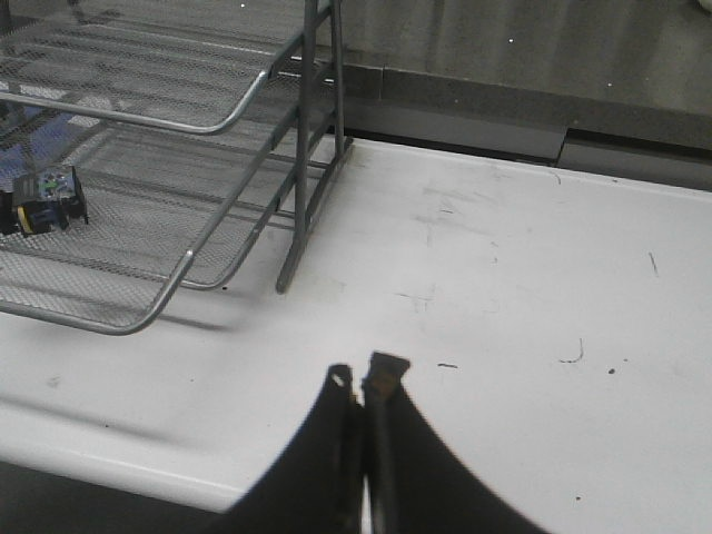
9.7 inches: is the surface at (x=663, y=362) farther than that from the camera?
Yes

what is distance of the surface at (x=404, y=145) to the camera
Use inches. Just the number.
27.2

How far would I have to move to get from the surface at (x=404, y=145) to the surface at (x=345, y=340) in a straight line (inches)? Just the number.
13.1

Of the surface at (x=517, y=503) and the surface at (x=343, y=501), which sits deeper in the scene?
surface at (x=517, y=503)

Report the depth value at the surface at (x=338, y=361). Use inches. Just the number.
16.7

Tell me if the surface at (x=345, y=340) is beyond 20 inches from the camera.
No

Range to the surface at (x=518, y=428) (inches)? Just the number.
15.3

